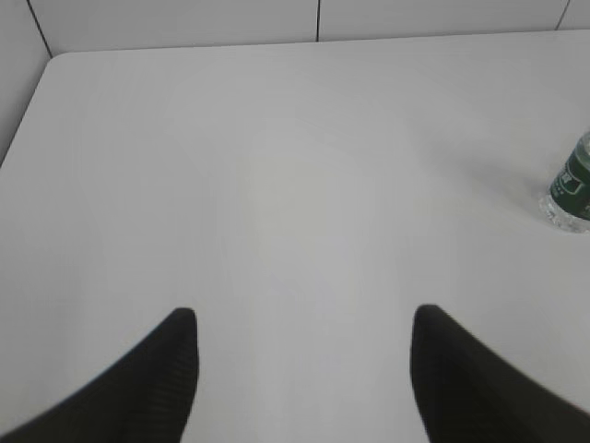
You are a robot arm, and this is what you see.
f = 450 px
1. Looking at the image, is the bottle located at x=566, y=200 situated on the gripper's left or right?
right
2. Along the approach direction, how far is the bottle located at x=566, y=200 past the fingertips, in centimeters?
roughly 32.3 centimeters
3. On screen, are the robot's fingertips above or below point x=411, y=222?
below
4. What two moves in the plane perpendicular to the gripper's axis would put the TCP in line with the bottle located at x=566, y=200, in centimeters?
right: 26.1 centimeters, down: 8.0 centimeters
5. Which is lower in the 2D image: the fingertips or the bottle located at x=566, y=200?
the fingertips
